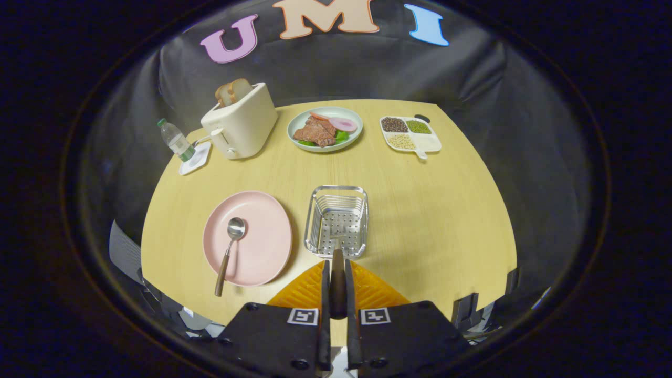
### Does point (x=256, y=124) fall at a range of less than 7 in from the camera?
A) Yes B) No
B)

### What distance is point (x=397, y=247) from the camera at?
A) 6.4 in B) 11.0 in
B)

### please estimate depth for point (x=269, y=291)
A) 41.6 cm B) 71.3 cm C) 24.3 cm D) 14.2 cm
C)

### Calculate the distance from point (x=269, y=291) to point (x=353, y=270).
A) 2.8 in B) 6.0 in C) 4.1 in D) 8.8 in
D)

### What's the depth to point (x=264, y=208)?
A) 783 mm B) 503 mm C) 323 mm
C)

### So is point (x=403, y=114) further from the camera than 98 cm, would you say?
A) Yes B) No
B)

